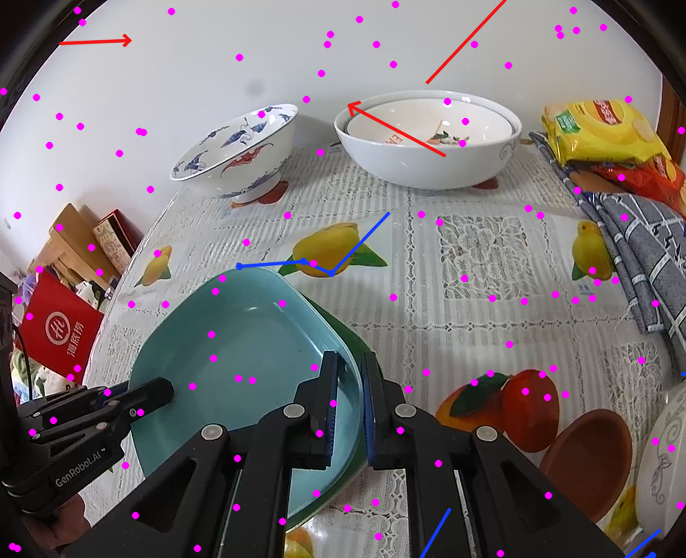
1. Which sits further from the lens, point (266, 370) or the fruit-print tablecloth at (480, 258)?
the fruit-print tablecloth at (480, 258)
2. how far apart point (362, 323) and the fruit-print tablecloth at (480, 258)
~10cm
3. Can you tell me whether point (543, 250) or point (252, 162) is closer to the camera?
point (543, 250)
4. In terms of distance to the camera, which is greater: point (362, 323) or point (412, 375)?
point (362, 323)
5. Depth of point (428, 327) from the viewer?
~17cm
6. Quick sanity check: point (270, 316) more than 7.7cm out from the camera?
yes
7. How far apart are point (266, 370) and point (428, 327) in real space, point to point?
~11cm
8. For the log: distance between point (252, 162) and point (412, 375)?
~24cm
